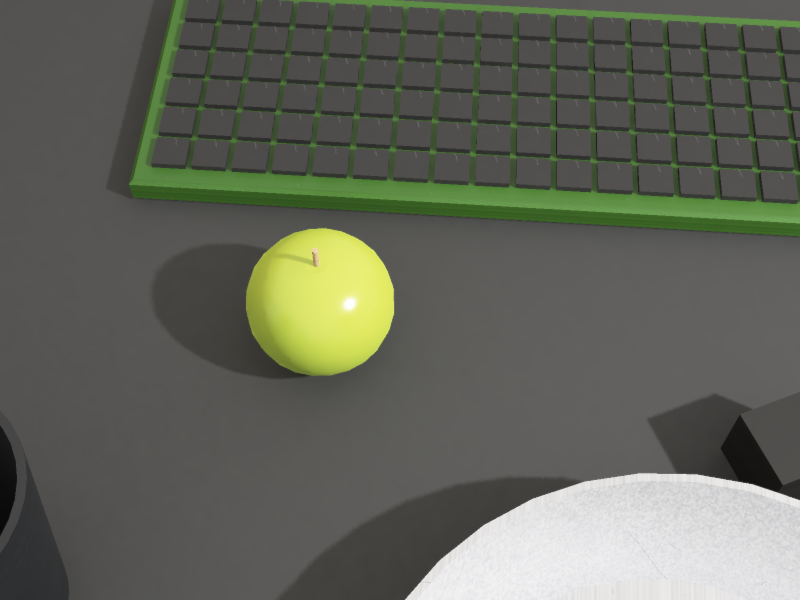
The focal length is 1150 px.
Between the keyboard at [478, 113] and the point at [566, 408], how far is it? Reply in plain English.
About 15.5 cm apart.
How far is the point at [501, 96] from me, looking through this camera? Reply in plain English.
I'd estimate 56.2 cm.
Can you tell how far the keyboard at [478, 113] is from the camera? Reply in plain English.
55.6 cm from the camera.
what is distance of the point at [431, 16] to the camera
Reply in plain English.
Around 59.0 cm.
